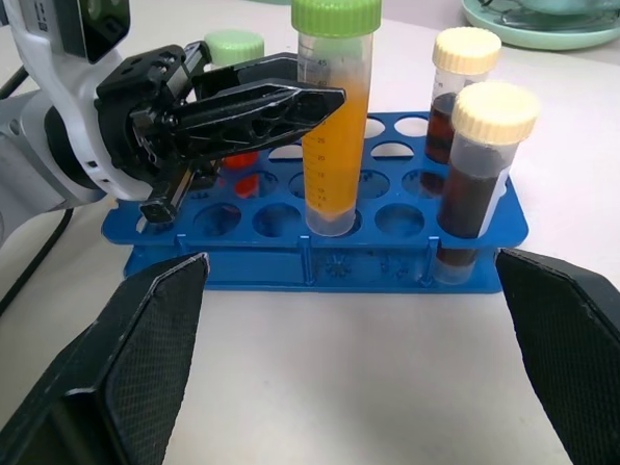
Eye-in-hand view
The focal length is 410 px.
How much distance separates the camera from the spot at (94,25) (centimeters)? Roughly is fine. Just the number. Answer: 16
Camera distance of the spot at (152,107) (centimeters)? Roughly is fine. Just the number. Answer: 16
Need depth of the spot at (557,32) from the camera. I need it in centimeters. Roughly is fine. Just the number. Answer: 44
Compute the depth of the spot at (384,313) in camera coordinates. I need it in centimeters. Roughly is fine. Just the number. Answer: 24
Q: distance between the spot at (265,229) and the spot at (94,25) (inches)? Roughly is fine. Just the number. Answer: 5
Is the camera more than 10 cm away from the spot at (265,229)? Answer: Yes.
